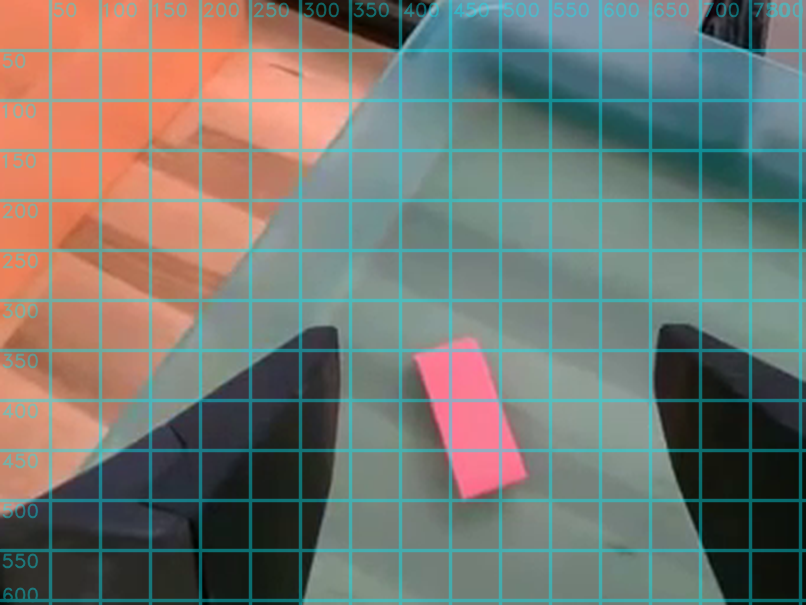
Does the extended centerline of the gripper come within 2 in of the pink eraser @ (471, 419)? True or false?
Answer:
false
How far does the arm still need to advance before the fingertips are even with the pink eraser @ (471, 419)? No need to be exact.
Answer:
4 in
